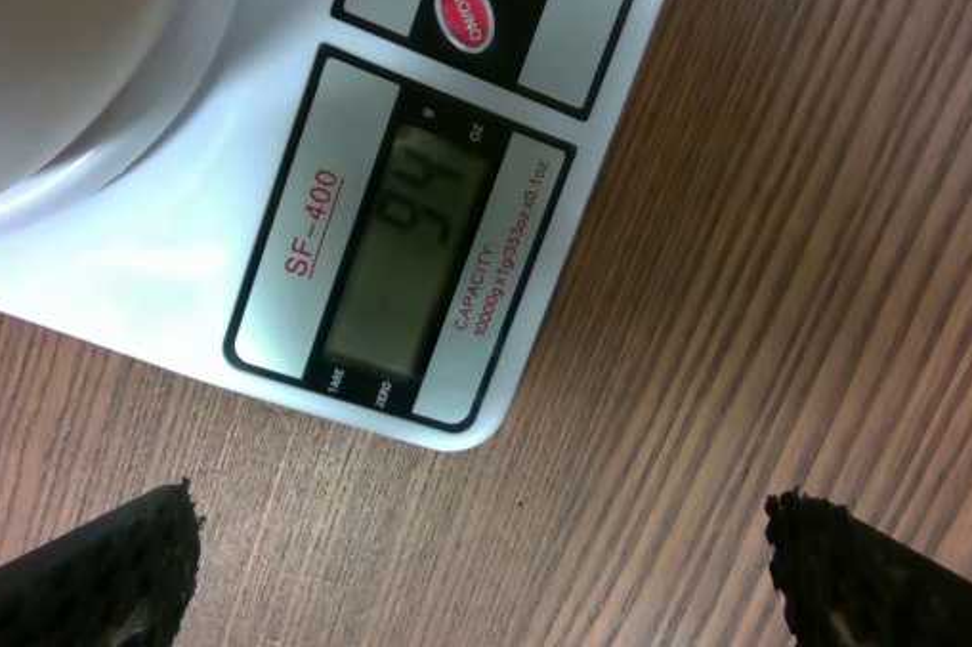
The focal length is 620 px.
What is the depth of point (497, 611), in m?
0.163
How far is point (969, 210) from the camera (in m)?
0.153
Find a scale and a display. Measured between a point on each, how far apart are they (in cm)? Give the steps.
Scale: at (314, 258), depth ≈ 12.7 cm
Display: at (415, 228), depth ≈ 12.9 cm
Gap across the image ≈ 2.2 cm
Depth gap = 12.9 - 12.7 = 0.2 cm
Straight-line distance = √(gap across the image² + depth gap²) = √(2.2² + 0.2²) = 2.2 cm
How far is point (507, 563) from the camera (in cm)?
16.1
